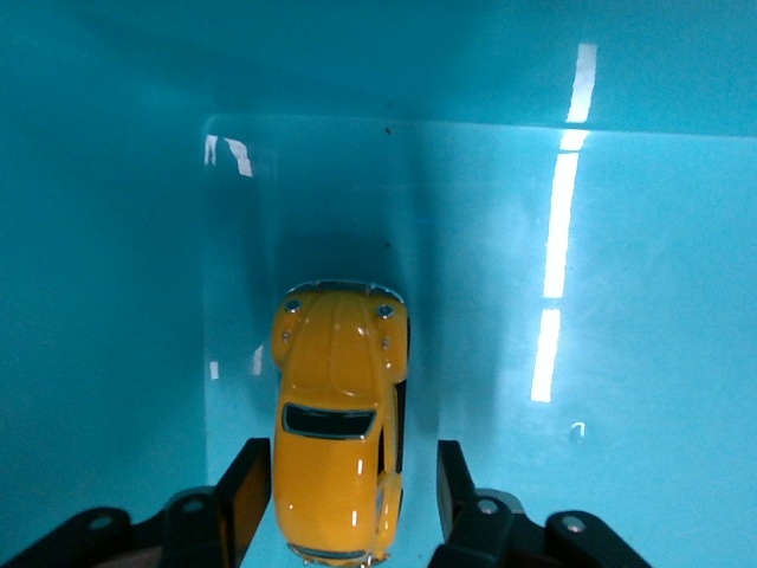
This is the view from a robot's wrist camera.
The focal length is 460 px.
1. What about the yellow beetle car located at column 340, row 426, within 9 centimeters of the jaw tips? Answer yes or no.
Yes
